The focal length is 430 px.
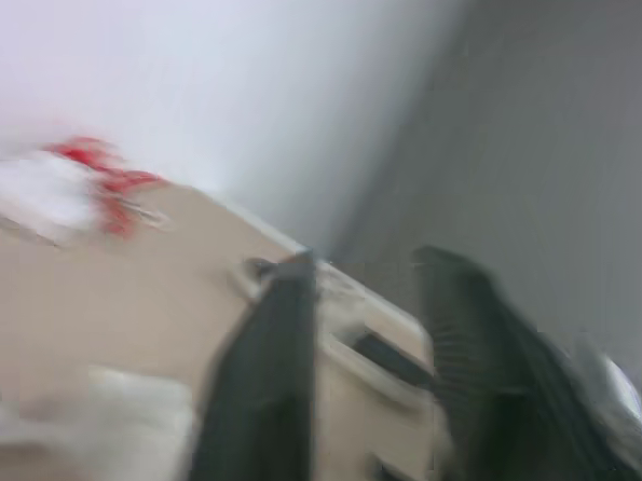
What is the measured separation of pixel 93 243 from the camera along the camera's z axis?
459 mm

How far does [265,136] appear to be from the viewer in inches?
33.98

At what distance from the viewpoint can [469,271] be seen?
0.251ft

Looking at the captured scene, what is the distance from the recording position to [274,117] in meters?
0.85

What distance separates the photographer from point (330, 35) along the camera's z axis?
0.84 meters

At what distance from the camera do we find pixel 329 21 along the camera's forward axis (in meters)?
0.82

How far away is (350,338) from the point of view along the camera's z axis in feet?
1.54

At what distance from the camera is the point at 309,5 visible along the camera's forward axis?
31.12 inches

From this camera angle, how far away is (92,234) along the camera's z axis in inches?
18.88
